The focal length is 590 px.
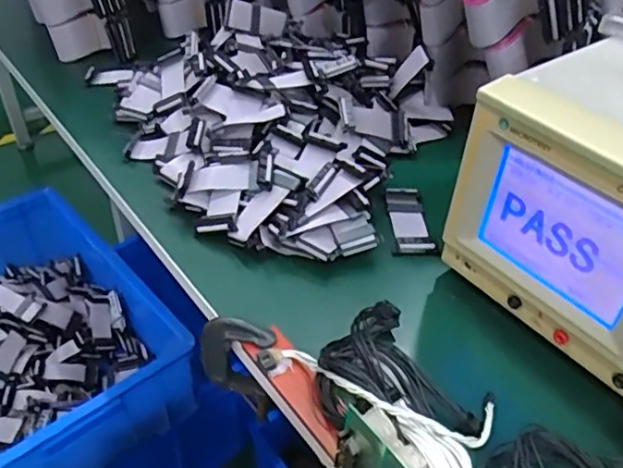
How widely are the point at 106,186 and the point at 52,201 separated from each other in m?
0.51

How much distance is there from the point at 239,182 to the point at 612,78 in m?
0.33

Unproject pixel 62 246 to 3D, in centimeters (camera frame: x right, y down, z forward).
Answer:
(-46.4, 2.3, 109.1)

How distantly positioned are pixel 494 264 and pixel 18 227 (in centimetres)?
90.9

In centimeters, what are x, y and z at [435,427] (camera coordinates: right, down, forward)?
(8.0, 12.4, 37.6)

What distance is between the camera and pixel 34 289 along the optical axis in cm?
101.2

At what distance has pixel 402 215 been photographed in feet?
1.96

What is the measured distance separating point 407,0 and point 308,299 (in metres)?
0.47

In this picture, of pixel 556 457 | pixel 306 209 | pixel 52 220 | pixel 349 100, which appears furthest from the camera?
pixel 52 220

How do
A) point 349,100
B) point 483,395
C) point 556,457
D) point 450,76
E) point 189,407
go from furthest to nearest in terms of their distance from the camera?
point 189,407
point 450,76
point 349,100
point 483,395
point 556,457

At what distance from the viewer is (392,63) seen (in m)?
0.71

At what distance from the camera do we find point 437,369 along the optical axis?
0.45m

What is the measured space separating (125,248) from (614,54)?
100.6 centimetres

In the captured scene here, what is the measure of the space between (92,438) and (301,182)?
0.49 metres

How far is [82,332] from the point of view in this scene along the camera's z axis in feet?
3.23

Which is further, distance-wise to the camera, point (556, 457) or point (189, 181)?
point (189, 181)

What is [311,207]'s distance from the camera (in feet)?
1.79

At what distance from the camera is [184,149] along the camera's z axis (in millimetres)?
634

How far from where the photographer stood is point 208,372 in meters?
0.49

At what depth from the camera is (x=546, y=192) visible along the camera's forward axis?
412 millimetres

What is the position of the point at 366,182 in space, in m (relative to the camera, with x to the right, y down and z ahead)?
(0.052, -0.048, 0.553)

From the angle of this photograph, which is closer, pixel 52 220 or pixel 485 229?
pixel 485 229

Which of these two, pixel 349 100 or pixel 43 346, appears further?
pixel 43 346
